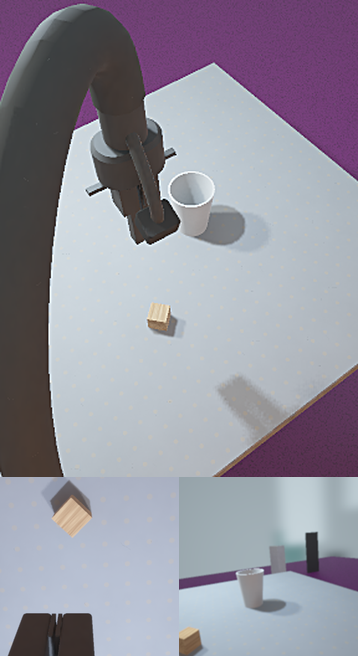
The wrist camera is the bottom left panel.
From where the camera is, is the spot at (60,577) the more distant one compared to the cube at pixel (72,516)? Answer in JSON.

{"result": true}

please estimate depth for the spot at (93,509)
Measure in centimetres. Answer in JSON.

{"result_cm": 34.0}

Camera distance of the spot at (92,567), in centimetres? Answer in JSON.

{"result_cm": 36.5}

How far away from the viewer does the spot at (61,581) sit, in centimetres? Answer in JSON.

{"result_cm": 37.1}

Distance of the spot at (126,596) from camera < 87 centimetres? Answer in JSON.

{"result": true}

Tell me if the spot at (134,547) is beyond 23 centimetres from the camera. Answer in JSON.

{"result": true}

